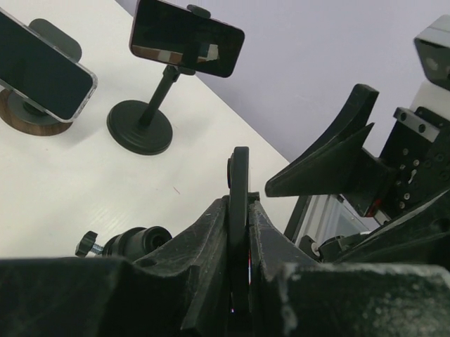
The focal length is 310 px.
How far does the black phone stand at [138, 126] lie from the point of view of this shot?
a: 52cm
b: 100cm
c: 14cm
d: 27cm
a
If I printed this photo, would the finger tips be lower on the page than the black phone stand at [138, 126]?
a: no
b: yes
b
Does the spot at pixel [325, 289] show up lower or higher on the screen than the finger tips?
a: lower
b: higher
a
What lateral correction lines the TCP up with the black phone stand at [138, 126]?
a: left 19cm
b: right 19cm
a
